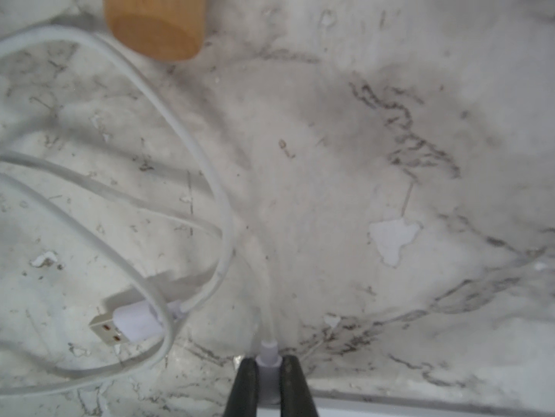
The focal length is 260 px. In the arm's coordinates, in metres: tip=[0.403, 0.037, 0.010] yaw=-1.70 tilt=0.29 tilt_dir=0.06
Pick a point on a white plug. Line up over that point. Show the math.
White plug: at (268, 352)
Spot straight below the gripper: (263, 374)
Error right in the picture: about 0.002 m
Error up in the picture: about 0.008 m
Picture right, in the arm's axes = (cos(yaw), sin(yaw)) = (cos(-1.70), sin(-1.70)) = (-0.129, -0.992)
Picture up, in the arm's axes = (-sin(yaw), cos(yaw)) = (0.992, -0.129)
Move = error right * picture right + error up * picture up = 0.002 * (-0.129, -0.992) + 0.008 * (0.992, -0.129) = (0.008, -0.003) m
Target = tip + move = (0.403, 0.037) + (0.008, -0.003) = (0.411, 0.034) m
Distance to move = sqrt(0.008^2 + (-0.003)^2) = 0.009 m
Lined up before the move (within 0.02 m)? 0.009 < 0.02, so yes
